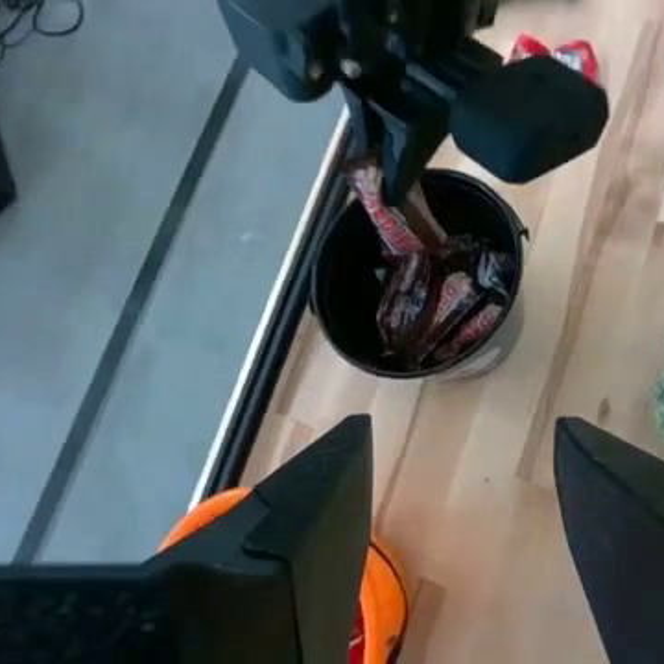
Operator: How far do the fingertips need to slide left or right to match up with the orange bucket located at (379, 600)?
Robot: That's 2.9cm left.
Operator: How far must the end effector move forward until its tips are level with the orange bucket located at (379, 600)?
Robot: The orange bucket located at (379, 600): 17.4cm.
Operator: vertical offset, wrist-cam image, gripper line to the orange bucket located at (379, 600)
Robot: 20.3cm down in the wrist view.
